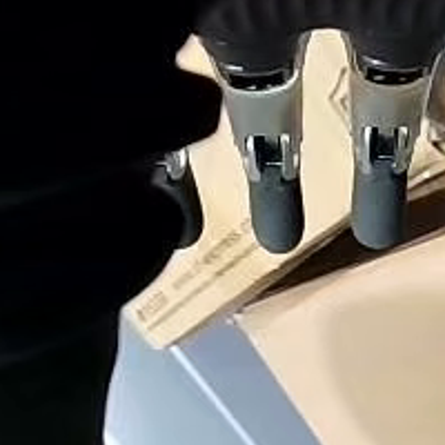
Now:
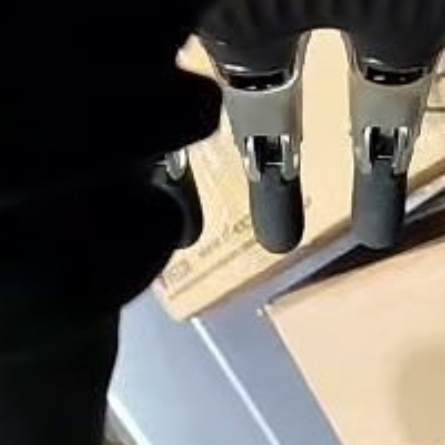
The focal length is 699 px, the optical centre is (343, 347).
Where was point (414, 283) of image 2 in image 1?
[377, 294]
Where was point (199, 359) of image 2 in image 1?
[179, 379]
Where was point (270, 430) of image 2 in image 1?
[253, 440]
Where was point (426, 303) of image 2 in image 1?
[389, 312]
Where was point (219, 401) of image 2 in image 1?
[202, 417]
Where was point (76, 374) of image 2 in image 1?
on the gripper
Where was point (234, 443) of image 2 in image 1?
out of view
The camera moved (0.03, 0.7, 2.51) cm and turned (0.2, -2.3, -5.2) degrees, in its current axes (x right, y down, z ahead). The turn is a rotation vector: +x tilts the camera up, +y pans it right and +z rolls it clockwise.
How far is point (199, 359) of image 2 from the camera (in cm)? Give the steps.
Match in image 1: (179, 379)
Lens distortion: small
Without the rotation = (179, 379) rotated by (-0.2, 2.3, 5.2) degrees = (206, 368)
Disparity in y = 368 − 359 = 9 px, too small to triangulate
Depth by eye ≈ 47.2 cm
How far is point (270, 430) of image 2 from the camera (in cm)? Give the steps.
Match in image 1: (253, 440)
Lens distortion: small
Without the rotation = (253, 440) rotated by (-0.2, 2.3, 5.2) degrees = (273, 435)
Disparity in y = 435 − 430 = 5 px, too small to triangulate
Depth by eye ≈ 49.1 cm
